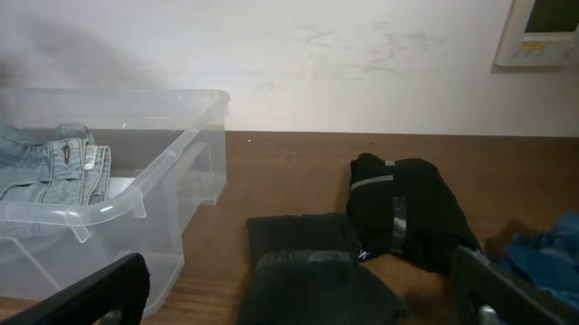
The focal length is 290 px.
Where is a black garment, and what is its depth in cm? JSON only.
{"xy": [414, 188], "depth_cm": 34.5}
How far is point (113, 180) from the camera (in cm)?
45.4
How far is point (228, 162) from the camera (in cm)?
51.3
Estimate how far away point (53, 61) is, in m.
0.597
